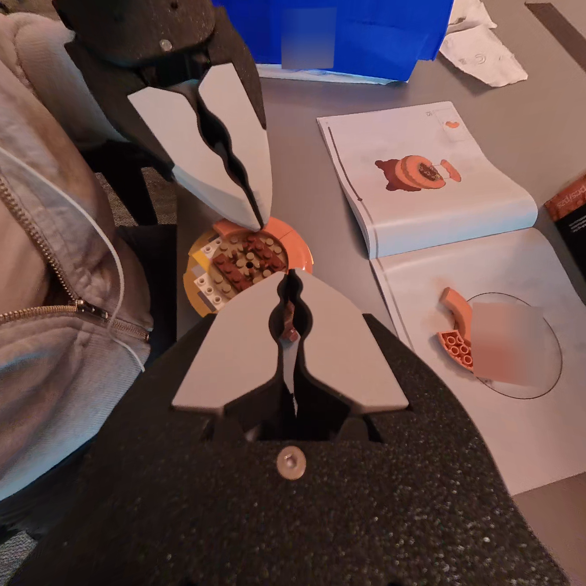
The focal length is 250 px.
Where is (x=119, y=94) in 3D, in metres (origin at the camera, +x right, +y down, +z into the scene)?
(-0.089, -0.102, 0.126)

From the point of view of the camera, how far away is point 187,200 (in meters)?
0.252

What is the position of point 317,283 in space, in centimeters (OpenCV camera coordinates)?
(1.1, -0.5, 11.3)

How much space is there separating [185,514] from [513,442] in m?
0.242

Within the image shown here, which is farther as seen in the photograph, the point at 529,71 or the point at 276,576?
the point at 529,71

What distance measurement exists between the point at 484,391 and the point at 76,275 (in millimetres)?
318

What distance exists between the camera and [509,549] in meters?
0.040

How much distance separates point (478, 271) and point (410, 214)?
8.3 cm

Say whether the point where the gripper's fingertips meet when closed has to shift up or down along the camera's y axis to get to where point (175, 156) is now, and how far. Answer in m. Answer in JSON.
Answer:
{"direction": "up", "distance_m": 0.063}

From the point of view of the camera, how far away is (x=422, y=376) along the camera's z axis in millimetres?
71

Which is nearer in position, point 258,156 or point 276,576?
point 276,576

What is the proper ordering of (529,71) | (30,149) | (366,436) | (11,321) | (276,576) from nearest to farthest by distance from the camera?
(276,576) < (366,436) < (11,321) < (30,149) < (529,71)

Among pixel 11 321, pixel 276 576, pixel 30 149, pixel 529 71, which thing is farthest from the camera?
pixel 529 71

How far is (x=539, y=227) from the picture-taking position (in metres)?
0.252

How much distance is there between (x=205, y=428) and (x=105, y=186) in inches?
51.47

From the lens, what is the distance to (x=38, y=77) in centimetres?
19.9

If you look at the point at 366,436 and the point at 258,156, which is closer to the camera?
the point at 366,436

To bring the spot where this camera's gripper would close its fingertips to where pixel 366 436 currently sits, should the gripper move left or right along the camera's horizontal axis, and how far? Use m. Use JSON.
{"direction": "right", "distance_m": 0.019}

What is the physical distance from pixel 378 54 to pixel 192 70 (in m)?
0.268

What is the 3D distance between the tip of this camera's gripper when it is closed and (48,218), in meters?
0.159

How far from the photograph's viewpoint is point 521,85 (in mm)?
331

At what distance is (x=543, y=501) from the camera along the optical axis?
171 millimetres

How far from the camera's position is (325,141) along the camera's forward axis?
286 millimetres

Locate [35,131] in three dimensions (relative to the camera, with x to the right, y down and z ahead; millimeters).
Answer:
(-167, -105, 160)

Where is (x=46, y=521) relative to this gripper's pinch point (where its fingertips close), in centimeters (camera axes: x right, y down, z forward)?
(-24.3, 23.7, 10.1)

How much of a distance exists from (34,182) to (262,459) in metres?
0.206

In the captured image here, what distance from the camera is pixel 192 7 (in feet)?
0.438
